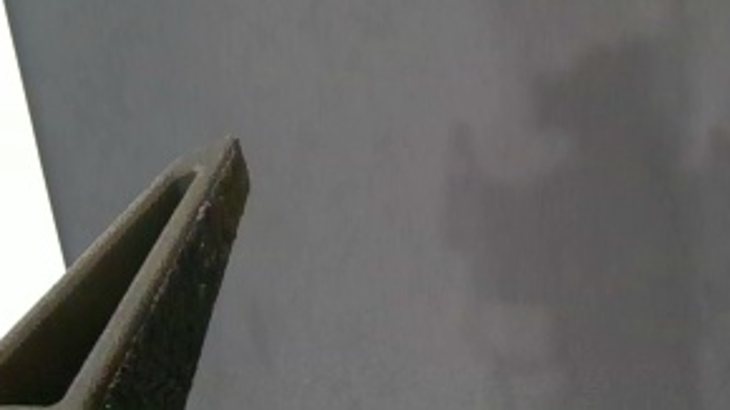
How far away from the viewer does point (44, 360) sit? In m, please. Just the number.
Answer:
0.089
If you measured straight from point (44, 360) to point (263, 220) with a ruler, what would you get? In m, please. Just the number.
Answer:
0.282
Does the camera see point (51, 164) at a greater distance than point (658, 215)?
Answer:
Yep
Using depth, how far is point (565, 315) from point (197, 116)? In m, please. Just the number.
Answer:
0.181
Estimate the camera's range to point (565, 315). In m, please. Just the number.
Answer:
0.340
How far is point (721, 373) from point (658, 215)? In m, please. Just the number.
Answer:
0.073
